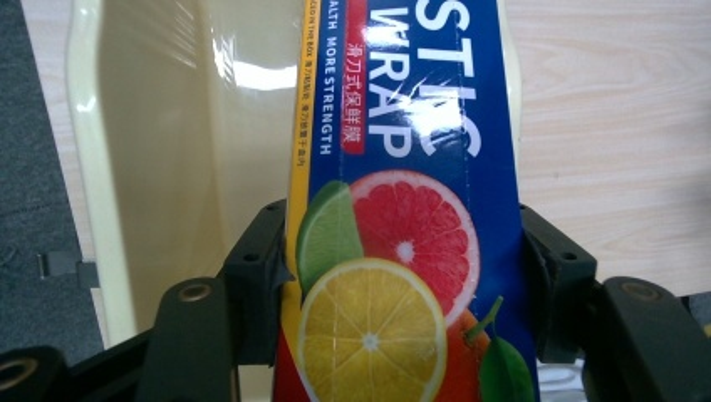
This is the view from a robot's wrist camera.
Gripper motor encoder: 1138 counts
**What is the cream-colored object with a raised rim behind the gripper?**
A plastic bin or tub

**Of the spot at (24,332) and the spot at (331,61), which lies nearer to the camera? Answer in a sentence.**
The spot at (331,61) is the nearer one.

**How far into the scene is the spot at (607,248), counting from the camera? Answer in a sentence.**
It's roughly 14.6 inches from the lens.

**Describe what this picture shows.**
A black gripper holds a blue box of plastic wrap with citrus fruit printed on it, over a cream-colored bin on a light wood-grain surface.

**Camera distance of the box at (403,226)? Answer in a sentence.**
The box at (403,226) sits about 3.3 inches away.

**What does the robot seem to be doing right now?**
The gripper is holding a packaged item above or next to a pale bin, apparently picking it up or putting it down.

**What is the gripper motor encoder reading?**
1138 counts

**Could you estimate how far the spot at (341,109) is from the camera? Answer in a sentence.**
That's 3.6 inches.

